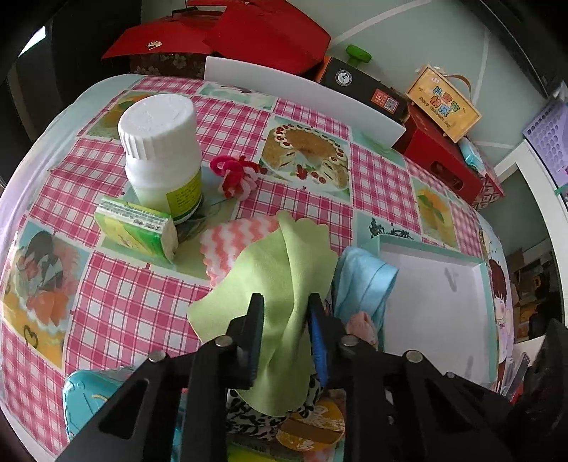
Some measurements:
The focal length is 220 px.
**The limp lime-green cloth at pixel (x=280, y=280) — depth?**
Somewhere near 13.3 centimetres.

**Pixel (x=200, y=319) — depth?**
Somewhere near 14.2 centimetres.

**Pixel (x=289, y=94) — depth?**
Somewhere near 32.0 centimetres.

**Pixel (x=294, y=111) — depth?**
Somewhere near 28.2 centimetres.

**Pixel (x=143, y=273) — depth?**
Somewhere near 15.0 centimetres.

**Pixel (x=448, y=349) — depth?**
Somewhere near 20.0 centimetres.

